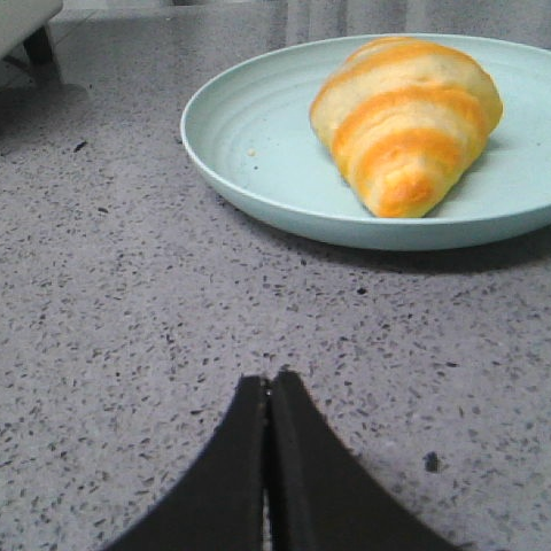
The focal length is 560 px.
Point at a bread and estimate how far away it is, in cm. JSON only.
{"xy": [406, 121], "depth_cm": 22.4}
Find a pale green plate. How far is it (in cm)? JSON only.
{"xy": [248, 150], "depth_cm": 28.7}
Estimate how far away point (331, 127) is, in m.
0.249
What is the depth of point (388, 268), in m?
0.211
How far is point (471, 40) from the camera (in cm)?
32.4
